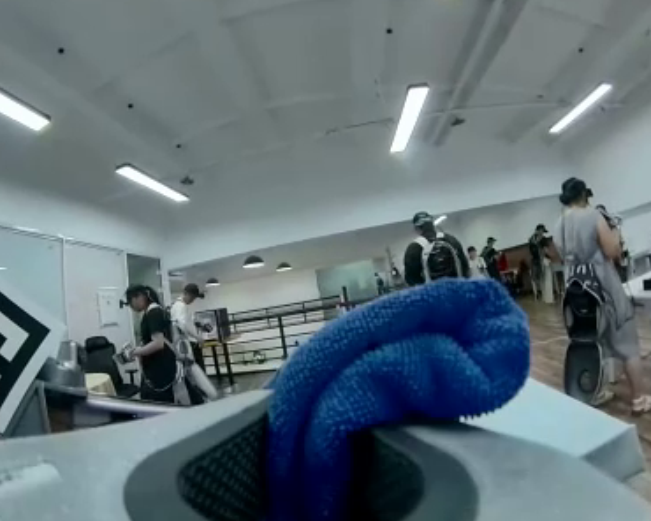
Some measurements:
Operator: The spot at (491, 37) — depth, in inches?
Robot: 82.6
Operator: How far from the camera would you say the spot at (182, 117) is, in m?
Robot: 2.877
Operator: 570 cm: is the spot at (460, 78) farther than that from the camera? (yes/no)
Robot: no
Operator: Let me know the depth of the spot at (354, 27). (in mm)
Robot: 2141
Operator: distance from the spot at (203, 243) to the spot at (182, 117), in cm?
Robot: 221.9
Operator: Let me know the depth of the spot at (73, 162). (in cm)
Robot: 254.7
